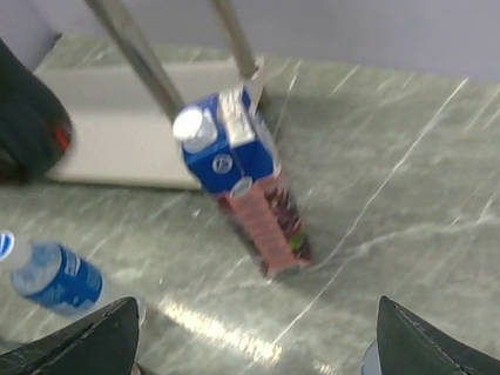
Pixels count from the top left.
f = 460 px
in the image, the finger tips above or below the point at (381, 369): above
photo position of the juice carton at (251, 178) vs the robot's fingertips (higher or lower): higher
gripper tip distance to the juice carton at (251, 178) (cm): 25.3
